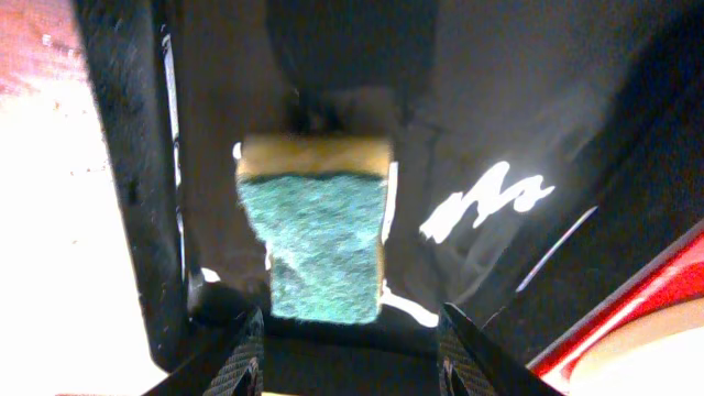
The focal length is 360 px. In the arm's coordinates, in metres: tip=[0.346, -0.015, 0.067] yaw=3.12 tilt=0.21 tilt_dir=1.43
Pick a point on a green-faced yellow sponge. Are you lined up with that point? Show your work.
Green-faced yellow sponge: at (325, 248)
Where the gripper would land: (355, 206)
Gap right in the image ≈ -0.013 m
Gap up in the image ≈ -0.022 m
Image right, in the arm's axes = (cos(yaw), sin(yaw)) = (cos(3.12), sin(3.12)) = (-1.000, 0.022)
Image up, in the arm's axes = (-sin(yaw), cos(yaw)) = (-0.022, -1.000)
Move = gap right * image right + gap up * image up = -0.013 * (-1.000, 0.022) + (-0.022) * (-0.022, -1.000) = (0.013, 0.022) m
Goal = tip + move = (0.346, -0.015) + (0.013, 0.022) = (0.359, 0.007) m
Distance to move = sqrt(0.013^2 + 0.022^2) = 0.026 m
Lined up (within 0.02 m)? 0.026 >= 0.02, so no
